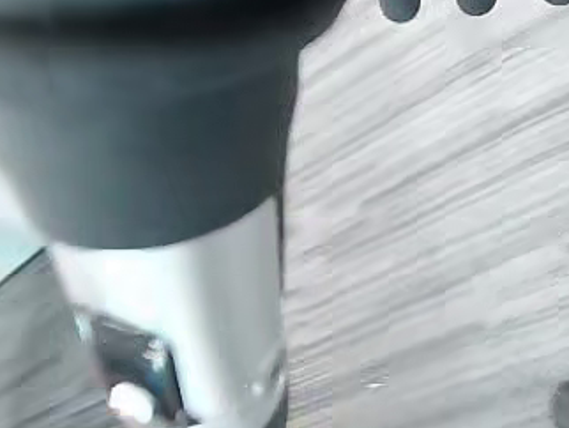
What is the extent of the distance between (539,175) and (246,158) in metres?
0.664

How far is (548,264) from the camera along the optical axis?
2.050 ft

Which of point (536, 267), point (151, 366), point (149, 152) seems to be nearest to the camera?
point (149, 152)

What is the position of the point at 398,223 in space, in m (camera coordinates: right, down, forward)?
(0.160, 0.014, 0.772)

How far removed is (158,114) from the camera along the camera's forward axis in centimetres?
5.6

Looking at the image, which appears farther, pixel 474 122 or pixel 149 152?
pixel 474 122

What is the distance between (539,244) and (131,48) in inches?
26.20

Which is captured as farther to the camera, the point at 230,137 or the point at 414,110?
the point at 414,110

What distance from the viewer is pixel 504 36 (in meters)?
0.712

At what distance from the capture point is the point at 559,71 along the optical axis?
0.655 meters

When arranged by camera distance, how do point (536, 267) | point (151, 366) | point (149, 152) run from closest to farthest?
point (149, 152)
point (151, 366)
point (536, 267)

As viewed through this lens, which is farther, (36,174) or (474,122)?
(474,122)

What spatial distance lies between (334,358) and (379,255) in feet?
0.508

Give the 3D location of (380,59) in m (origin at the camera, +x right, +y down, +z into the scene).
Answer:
(0.151, -0.243, 0.848)

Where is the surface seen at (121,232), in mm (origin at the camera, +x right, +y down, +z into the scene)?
(-18, 2, 67)

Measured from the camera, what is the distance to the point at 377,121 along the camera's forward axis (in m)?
0.830

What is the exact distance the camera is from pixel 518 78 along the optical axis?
688mm

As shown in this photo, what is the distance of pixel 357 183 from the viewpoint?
835 millimetres

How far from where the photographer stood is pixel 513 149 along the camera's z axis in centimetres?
67.8

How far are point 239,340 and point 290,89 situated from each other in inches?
1.42

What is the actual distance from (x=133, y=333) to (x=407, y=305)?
0.695 metres

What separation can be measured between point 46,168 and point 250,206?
0.075 ft

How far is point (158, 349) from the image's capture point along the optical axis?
80 millimetres
